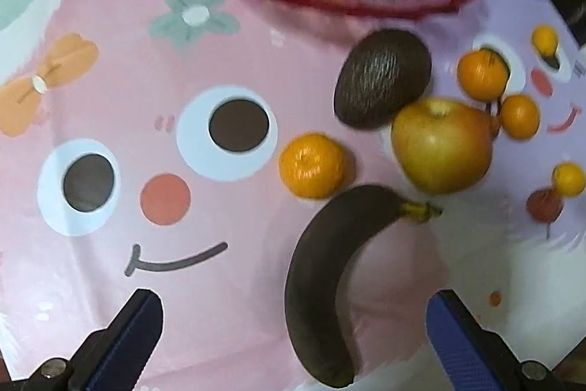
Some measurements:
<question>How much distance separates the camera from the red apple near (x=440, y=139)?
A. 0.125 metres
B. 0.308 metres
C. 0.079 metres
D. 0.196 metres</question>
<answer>D</answer>
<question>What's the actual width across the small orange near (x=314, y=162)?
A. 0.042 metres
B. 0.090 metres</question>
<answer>A</answer>
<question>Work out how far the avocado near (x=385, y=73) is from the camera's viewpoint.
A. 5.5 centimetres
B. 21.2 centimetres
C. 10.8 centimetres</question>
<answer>B</answer>
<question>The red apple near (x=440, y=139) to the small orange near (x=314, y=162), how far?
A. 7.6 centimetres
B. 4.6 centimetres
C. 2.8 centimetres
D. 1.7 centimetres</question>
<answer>A</answer>
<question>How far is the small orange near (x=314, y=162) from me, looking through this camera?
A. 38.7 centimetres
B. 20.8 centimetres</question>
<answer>B</answer>
